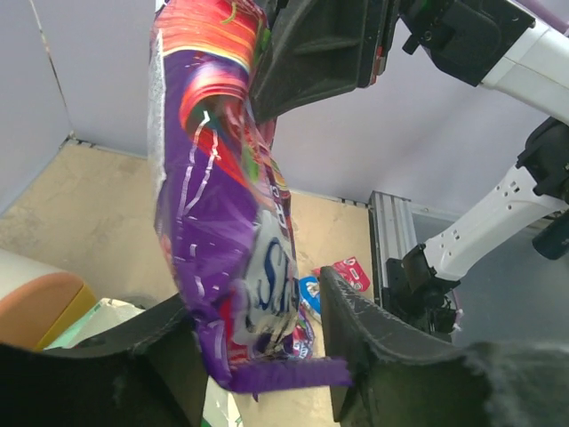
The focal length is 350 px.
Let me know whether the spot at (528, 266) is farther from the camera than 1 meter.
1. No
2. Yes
1. No
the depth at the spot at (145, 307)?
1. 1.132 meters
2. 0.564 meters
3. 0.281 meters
2. 0.564 meters
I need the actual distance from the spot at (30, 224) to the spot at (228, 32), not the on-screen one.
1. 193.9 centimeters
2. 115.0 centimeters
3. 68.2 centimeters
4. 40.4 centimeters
3. 68.2 centimeters
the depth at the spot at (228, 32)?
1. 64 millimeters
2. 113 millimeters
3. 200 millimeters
2. 113 millimeters
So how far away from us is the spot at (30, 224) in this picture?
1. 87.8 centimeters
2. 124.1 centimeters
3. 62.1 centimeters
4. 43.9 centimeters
3. 62.1 centimeters
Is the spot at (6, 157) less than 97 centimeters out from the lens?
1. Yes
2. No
1. Yes
